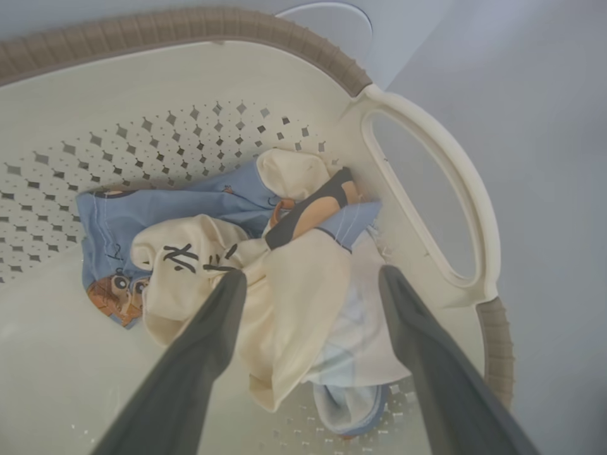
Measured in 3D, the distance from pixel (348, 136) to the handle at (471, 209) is 74 mm.
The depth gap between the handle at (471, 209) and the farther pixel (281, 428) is 83 mm.
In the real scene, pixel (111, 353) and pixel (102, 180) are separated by 130 mm, point to point.
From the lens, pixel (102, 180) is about 193 mm away.
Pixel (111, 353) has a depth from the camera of 230 mm.
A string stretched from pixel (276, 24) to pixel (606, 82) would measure 605 mm.
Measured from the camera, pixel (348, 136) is 168 mm away.
